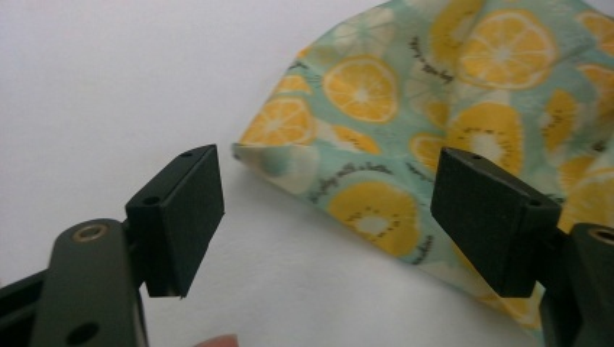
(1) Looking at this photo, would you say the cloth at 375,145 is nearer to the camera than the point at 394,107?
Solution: Yes.
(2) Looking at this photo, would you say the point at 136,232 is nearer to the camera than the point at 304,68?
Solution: Yes.
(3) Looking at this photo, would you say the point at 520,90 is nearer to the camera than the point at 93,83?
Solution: Yes.
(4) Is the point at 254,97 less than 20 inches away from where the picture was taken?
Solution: Yes.
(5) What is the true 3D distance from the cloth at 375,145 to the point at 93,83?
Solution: Straight line: 8.1 inches.
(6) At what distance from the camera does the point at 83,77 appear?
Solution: It's 9.0 inches away.
